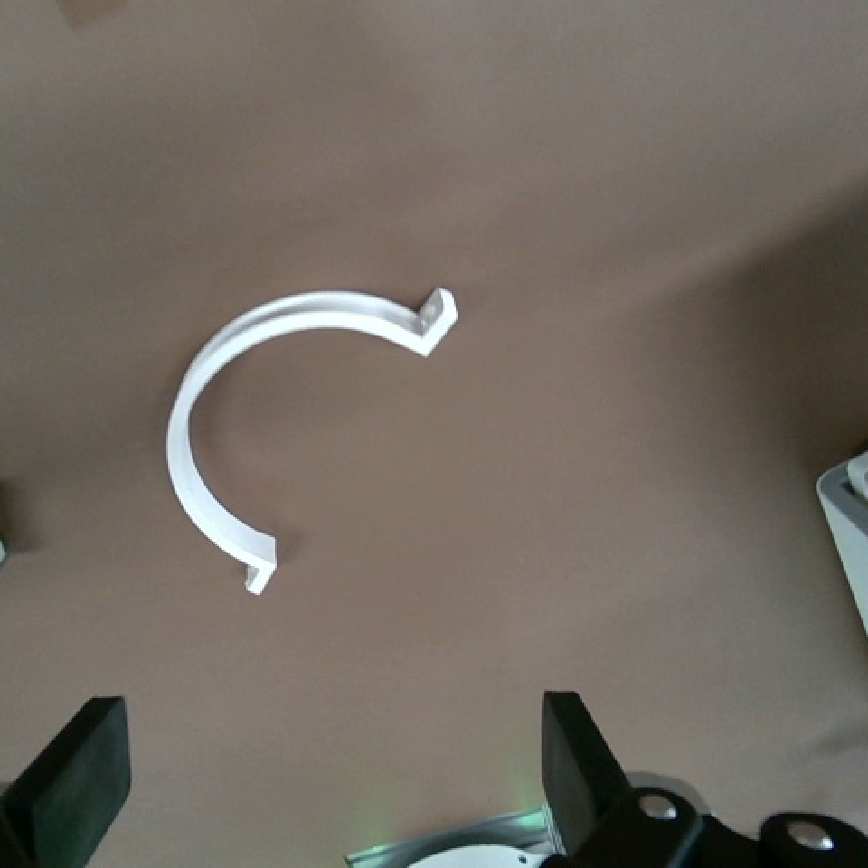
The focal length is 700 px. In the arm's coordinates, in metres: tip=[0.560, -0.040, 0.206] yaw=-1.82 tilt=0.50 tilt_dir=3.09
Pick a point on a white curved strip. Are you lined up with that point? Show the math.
White curved strip: at (355, 311)
Where the gripper would land: (311, 331)
Gap right in the image ≈ 0.022 m
Gap up in the image ≈ 0.013 m
Image right, in the arm's axes = (cos(yaw), sin(yaw)) = (cos(-1.82), sin(-1.82)) = (-0.247, -0.969)
Image up, in the arm's axes = (-sin(yaw), cos(yaw)) = (0.969, -0.247)
Move = gap right × image right + gap up × image up = 0.022 × (-0.247, -0.969) + 0.013 × (0.969, -0.247) = (0.007, -0.025) m
Goal = tip + move = (0.560, -0.040) + (0.007, -0.025) = (0.567, -0.065) m
Length of the move = √(0.007² + (-0.025)²) = 0.026 m
Lined up (within 0.02 m)? 0.026 ≥ 0.02, so no
